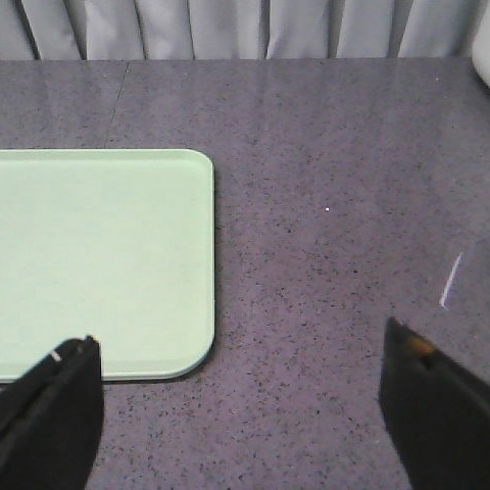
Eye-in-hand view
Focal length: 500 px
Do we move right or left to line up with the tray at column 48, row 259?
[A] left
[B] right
A
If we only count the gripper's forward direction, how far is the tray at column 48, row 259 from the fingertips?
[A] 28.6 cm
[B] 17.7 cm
A
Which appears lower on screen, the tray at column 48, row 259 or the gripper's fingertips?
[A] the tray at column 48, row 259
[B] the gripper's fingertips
B
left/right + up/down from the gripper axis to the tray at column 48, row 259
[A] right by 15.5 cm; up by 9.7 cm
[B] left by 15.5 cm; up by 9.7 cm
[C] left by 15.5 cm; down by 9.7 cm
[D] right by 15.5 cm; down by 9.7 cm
C
